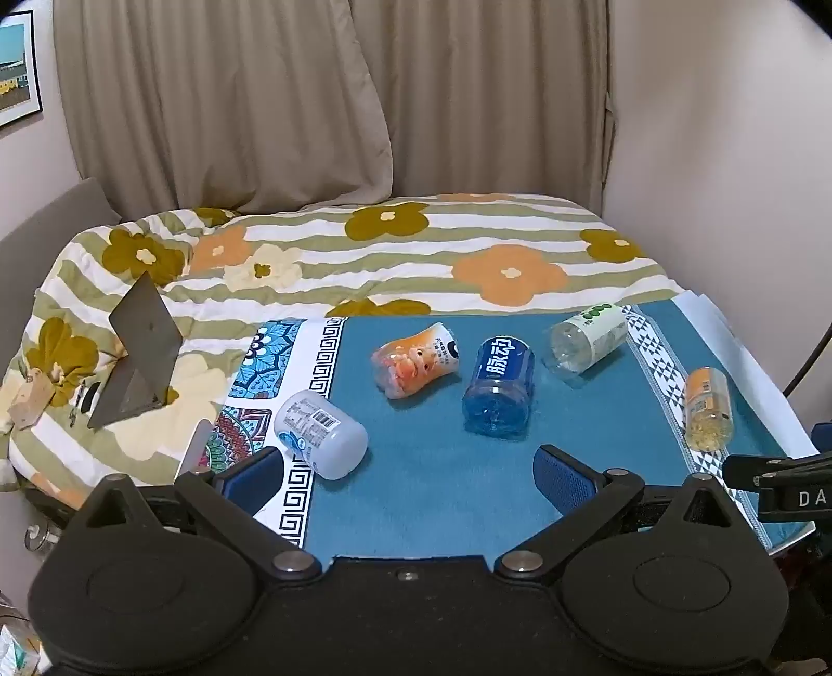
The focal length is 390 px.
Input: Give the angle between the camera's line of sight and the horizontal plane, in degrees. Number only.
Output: 40
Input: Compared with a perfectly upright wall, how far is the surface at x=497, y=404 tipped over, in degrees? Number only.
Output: 6
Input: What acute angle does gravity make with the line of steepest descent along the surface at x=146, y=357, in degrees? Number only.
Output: 6
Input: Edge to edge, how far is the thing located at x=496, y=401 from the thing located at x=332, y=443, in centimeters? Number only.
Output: 9.3
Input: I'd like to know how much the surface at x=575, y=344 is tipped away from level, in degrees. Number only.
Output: 82
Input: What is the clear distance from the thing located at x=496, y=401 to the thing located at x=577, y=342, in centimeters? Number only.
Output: 5.8
